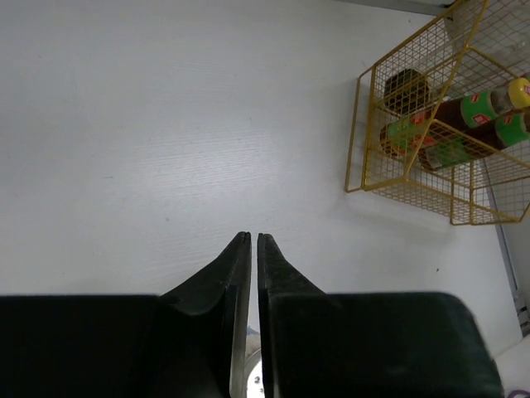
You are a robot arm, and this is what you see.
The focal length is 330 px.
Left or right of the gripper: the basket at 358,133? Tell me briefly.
Right, that's it.
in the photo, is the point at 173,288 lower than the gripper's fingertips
Yes.
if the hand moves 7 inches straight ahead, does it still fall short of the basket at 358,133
yes
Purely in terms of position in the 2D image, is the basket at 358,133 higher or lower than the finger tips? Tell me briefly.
In the 2D image, the basket at 358,133 appears higher than the finger tips.
